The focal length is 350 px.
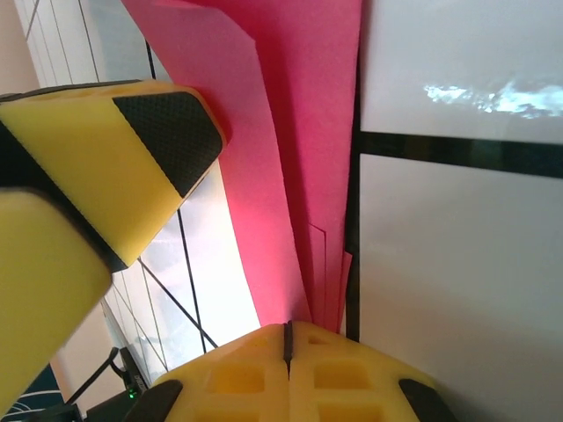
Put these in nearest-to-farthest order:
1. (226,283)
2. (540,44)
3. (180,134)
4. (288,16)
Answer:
(540,44), (288,16), (180,134), (226,283)

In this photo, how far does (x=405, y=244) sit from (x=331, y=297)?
25mm

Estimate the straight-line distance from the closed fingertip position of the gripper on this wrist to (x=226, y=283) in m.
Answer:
0.044

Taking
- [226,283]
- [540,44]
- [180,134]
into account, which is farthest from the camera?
[226,283]

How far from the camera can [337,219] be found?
0.228ft

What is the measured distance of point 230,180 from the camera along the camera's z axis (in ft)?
0.319

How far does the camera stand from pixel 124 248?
9.1 cm

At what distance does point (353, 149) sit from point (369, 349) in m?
0.042

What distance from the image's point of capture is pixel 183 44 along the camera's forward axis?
0.091 m

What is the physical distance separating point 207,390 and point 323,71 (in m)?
0.060

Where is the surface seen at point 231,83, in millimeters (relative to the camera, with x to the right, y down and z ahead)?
(-12, -31, 81)

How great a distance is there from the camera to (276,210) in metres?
0.084

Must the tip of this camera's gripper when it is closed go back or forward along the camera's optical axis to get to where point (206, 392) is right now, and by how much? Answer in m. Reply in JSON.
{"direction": "back", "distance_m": 0.032}

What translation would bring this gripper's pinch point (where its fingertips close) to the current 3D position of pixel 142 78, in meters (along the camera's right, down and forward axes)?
(-0.059, -0.091, 0.050)

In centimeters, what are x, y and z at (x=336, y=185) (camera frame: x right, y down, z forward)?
(1.1, -0.6, 6.7)

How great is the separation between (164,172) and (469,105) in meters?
0.070

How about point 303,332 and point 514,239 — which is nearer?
point 514,239

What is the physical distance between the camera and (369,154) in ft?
0.199

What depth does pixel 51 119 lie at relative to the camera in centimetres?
7.4

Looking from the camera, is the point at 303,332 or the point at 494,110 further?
the point at 303,332

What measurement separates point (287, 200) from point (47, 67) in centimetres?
43.4

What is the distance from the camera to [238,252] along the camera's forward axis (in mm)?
114

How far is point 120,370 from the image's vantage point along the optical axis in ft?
1.662

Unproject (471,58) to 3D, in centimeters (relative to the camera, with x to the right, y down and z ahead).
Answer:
(2.4, -2.0, 4.4)

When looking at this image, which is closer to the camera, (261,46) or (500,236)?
(500,236)

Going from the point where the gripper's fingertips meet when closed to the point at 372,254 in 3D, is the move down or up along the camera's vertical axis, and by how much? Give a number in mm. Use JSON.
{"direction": "up", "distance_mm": 27}
